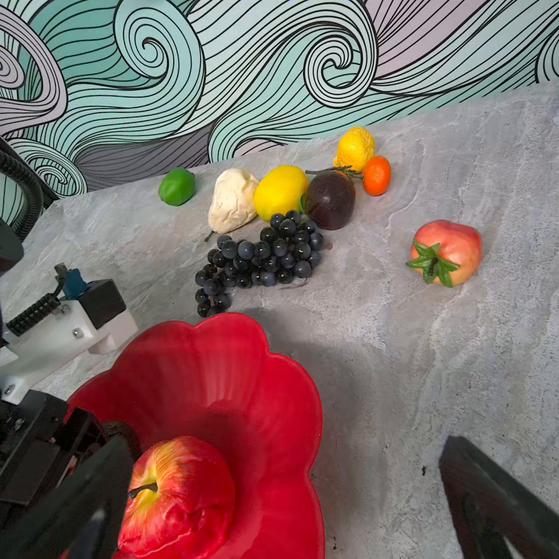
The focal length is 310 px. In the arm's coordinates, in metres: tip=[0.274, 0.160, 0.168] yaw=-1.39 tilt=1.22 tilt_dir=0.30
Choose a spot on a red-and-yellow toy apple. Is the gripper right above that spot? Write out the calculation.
Red-and-yellow toy apple: pixel (178, 498)
Spot straight below the gripper: (355, 527)
Error right in the picture ~ -0.101 m
Error up in the picture ~ 0.009 m
Picture right, in the arm's axes = (cos(yaw), sin(yaw)) = (cos(-1.39), sin(-1.39)) = (0.180, -0.984)
Picture up, in the arm's axes = (-sin(yaw), cos(yaw)) = (0.984, 0.180)
Move = error right * picture right + error up * picture up = -0.101 * (0.180, -0.984) + 0.009 * (0.984, 0.180) = (-0.009, 0.101) m
New position = tip + move = (0.274, 0.160) + (-0.009, 0.101) = (0.265, 0.261) m
Distance to move = sqrt((-0.009)**2 + 0.101**2) = 0.101 m
Lined up (within 0.02 m)? 0.101 >= 0.02, so no
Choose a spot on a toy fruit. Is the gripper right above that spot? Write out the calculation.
Toy fruit: pixel (261, 256)
Spot straight below the gripper: (355, 527)
Error right in the picture ~ -0.061 m
Error up in the picture ~ 0.212 m
Picture right, in the arm's axes = (cos(yaw), sin(yaw)) = (cos(-1.39), sin(-1.39)) = (0.180, -0.984)
Picture up, in the arm's axes = (-sin(yaw), cos(yaw)) = (0.984, 0.180)
Move = error right * picture right + error up * picture up = -0.061 * (0.180, -0.984) + 0.212 * (0.984, 0.180) = (0.198, 0.098) m
New position = tip + move = (0.274, 0.160) + (0.198, 0.098) = (0.472, 0.258) m
Distance to move = sqrt(0.198**2 + 0.098**2) = 0.221 m
Lined up (within 0.02 m)? 0.221 >= 0.02, so no
